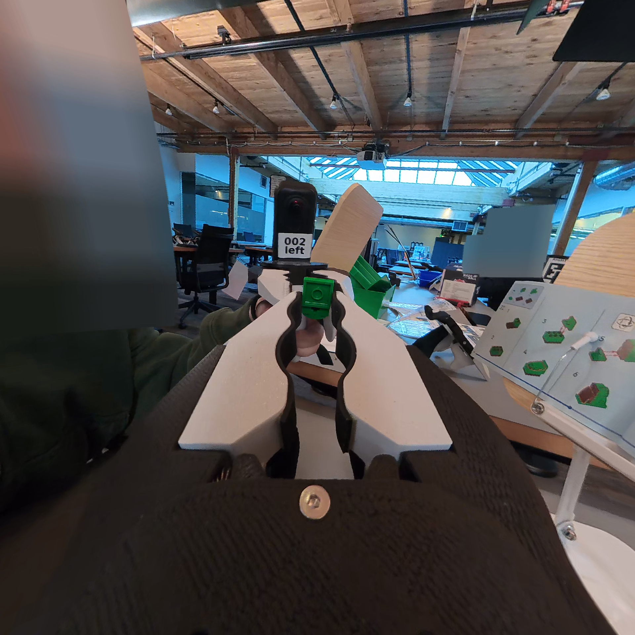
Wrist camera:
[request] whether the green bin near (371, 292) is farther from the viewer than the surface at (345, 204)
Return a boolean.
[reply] True
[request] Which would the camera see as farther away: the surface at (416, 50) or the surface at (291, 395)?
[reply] surface at (416, 50)
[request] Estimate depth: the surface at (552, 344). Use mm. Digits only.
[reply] 303
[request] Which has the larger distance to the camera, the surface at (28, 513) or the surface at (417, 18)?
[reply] surface at (417, 18)
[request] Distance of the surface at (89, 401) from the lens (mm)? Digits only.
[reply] 283
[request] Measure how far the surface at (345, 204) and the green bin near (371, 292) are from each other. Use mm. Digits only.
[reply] 387
